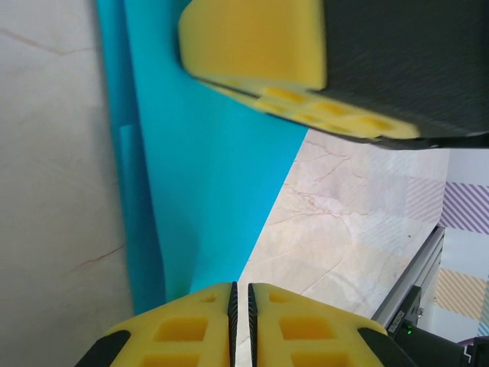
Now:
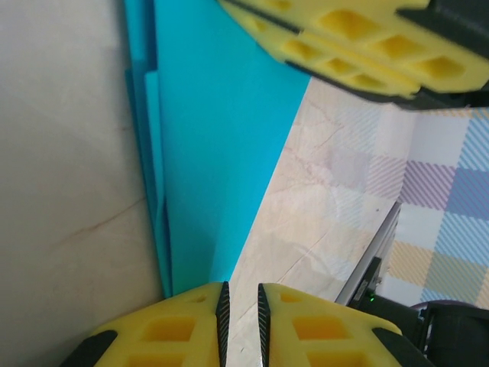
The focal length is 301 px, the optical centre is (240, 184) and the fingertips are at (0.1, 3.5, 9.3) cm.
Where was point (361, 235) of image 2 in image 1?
[390, 263]
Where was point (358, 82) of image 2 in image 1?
[331, 128]
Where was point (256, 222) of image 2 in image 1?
[255, 252]
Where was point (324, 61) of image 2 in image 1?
[294, 114]
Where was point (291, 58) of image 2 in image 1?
[269, 111]
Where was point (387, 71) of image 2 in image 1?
[343, 123]
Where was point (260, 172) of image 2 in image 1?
[253, 208]
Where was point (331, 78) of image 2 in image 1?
[309, 124]
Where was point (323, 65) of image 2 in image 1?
[296, 116]
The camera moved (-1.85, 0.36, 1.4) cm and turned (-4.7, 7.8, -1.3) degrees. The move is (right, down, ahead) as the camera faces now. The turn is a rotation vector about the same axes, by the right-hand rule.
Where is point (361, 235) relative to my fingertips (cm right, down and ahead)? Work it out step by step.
Match in image 1: (390, 263)
Lens distortion: small
Without the rotation = (390, 263) rotated by (4.7, -7.8, 1.3) degrees = (338, 236)
Shift in x = 338 − 361 = -23 px
Pixels from centre = 338 − 240 = 98 px
Depth = (focal length × move right − pixels from centre × move ahead) / shift = (301 × (-1.85) − 98 × 1.4) / (-23) = (-556.85 − 137.2) / (-23) = -694.05 / (-23) = 30.2 cm
Right of the camera ≈ 12.3 cm
Down from the camera ≈ 5.2 cm
Offset = (right, down, depth) − fingertips = (12.3, 5.2, 30.2) − (0.1, 3.5, 9.3) = (12.2, 1.7, 20.9) cm
Between the fingers? no
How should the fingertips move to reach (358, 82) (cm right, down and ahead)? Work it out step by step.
Match in image 1: (331, 128)
Lens distortion: small
Without the rotation = (331, 128) rotated by (4.7, -7.8, 1.3) degrees = (290, 106)
Shift in x = 290 − 358 = -68 px
Pixels from centre = 290 − 240 = 50 px
Depth = (focal length × move right − pixels from centre × move ahead) / shift = (301 × (-1.85) − 50 × 1.4) / (-68) = (-556.85 − 70) / (-68) = -626.85 / (-68) = 9.2 cm
Right of the camera = (x − centre x) × depth / focal length = (358 − 240) × 9.2 / 301 = 3.6 cm
Down from the camera = (y − centre y) × depth / focal length = (82 − 184) × 9.2 / 301 = -3.1 cm
Offset = (right, down, depth) − fingertips = (3.6, -3.1, 9.2) − (0.1, 3.5, 9.3) = (3.5, -6.6, -0.1) cm
Between the fingers? no
